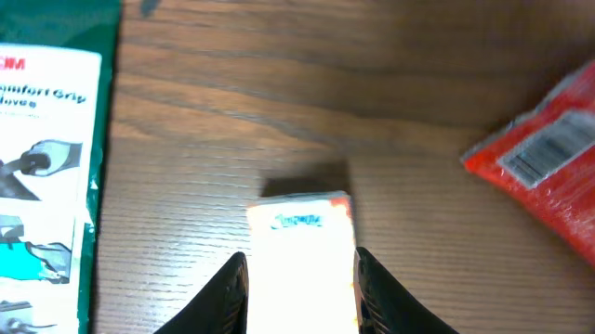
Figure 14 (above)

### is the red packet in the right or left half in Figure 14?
right

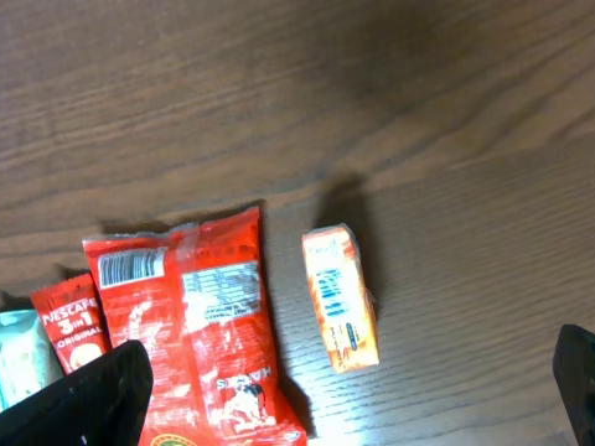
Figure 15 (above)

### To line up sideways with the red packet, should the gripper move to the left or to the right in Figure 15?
left

